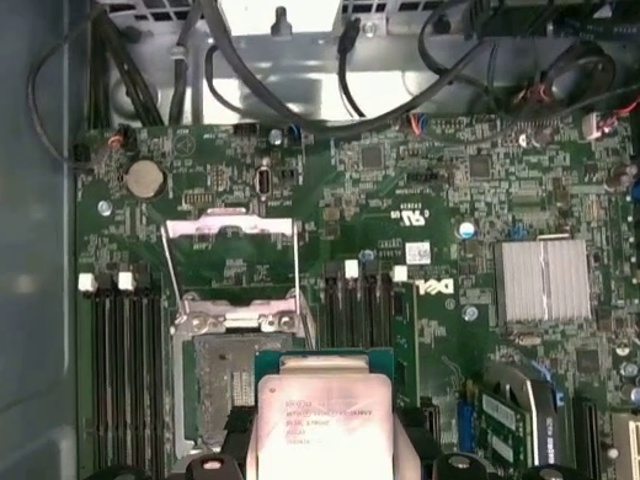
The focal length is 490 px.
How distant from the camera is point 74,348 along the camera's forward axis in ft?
0.83

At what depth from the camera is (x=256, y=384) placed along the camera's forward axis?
6.21 inches

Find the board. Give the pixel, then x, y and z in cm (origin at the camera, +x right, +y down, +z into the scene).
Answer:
(499,184), at (9.6, -3.0, 26.7)

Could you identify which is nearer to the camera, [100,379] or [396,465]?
[396,465]

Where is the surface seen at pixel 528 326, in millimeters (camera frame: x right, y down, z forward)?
(110, 46, 263)

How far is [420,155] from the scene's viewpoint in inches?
10.51

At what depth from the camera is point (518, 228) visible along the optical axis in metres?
0.26

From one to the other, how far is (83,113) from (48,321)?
118 millimetres

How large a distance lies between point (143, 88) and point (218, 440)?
0.20 meters

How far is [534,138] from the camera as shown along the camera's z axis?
0.880 ft

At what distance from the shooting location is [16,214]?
8.25 inches

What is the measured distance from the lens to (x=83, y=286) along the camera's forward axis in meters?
0.24

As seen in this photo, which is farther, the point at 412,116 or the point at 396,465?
the point at 412,116

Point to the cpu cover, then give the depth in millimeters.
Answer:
[234, 310], 253 millimeters

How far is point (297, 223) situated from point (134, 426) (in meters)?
0.14

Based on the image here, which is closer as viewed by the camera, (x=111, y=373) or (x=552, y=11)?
(x=552, y=11)

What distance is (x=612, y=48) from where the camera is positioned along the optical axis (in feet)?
0.85

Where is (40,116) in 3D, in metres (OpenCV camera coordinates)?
(-0.133, -0.059, 0.224)

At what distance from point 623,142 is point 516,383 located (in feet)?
0.51
